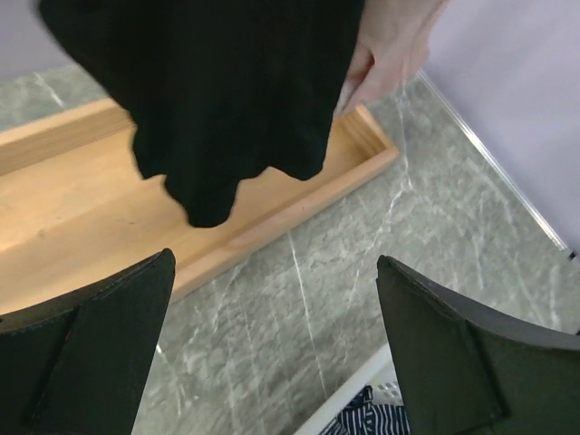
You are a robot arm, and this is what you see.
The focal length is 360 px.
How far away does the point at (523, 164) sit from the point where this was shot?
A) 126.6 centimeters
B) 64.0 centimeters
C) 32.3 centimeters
B) 64.0 centimeters
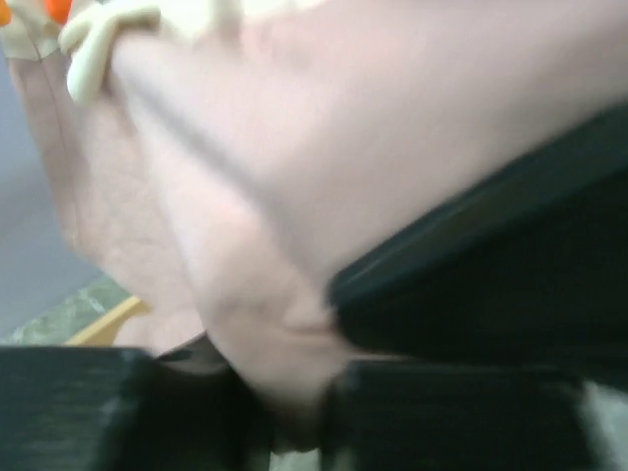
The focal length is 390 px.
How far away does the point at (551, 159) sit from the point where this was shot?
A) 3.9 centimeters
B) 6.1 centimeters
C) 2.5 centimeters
A) 3.9 centimeters
